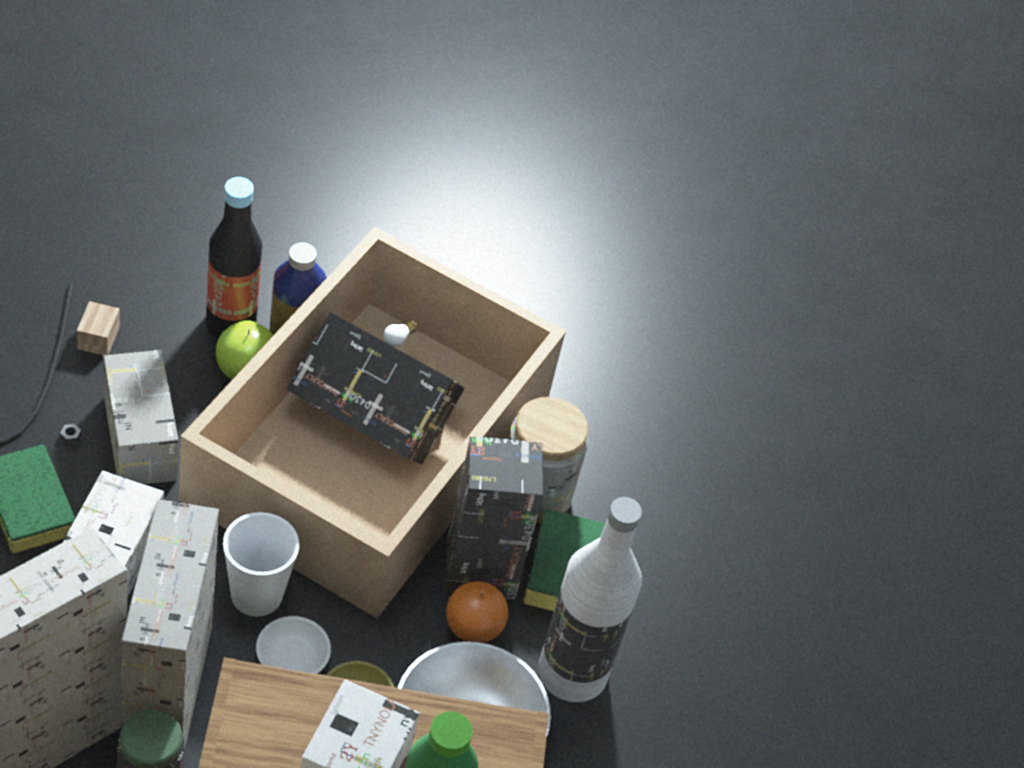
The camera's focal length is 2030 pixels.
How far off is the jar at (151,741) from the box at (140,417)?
0.42 m or so.
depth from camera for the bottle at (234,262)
I'd estimate 2.28 m.
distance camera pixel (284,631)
The camera is 2.15 m from pixel (284,631).
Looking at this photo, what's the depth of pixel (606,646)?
I'd say 2.07 m.
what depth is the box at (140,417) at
2.21 m from the camera.
